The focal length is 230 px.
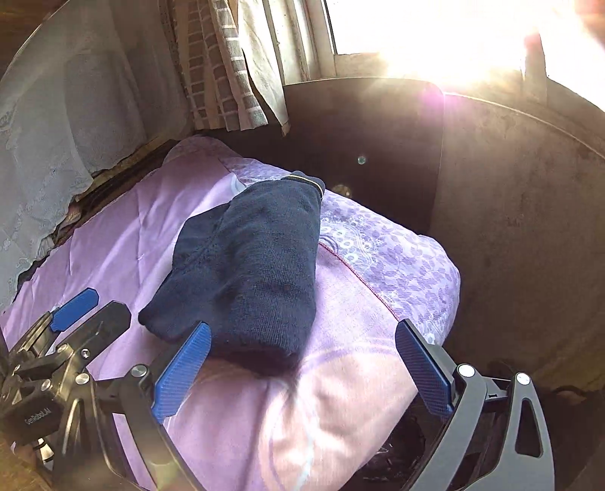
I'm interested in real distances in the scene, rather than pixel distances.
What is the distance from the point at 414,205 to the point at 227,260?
0.372m

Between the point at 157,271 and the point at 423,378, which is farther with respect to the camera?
the point at 157,271

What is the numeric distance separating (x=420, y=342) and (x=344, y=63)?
61.8cm

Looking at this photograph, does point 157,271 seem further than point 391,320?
Yes

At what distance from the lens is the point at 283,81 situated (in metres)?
0.445

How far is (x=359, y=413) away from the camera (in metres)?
0.136

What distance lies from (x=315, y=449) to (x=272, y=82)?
1.934 ft

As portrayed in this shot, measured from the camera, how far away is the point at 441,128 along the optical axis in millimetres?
295

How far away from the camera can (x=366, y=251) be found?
0.760 ft

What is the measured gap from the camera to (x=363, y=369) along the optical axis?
0.507ft

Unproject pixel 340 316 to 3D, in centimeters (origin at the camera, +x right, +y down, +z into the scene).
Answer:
(3.0, 5.0, 18.7)

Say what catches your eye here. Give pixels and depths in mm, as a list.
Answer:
- navy knit garment [257, 264]: 160 mm

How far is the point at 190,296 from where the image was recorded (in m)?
0.174

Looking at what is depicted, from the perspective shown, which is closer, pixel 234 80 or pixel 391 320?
pixel 391 320

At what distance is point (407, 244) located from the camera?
0.227 metres

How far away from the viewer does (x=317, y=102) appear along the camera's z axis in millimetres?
419

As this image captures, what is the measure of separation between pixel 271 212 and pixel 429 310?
0.167m

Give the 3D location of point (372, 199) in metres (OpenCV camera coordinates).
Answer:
(0.148, -0.122, 0.476)
